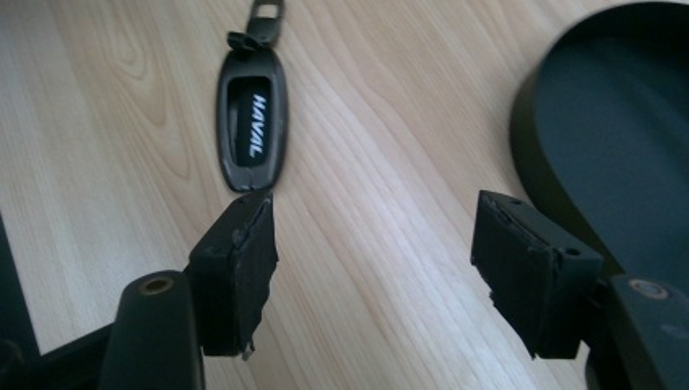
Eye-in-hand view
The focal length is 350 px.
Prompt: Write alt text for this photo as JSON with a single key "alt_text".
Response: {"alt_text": "A robot gripper's open black jaws above a wood-grain table with a HAVAL key fob and a dark rounded container"}

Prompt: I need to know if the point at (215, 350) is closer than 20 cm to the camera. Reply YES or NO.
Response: YES.

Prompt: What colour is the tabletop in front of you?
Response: The tabletop is a light brown wood colour.

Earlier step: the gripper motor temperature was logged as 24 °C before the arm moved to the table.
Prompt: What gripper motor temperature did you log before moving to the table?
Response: 24 °C

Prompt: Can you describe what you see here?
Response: My open black gripper is over a light wood-grain surface, with a dark key fob on the left and a dark, rounded container on the right.

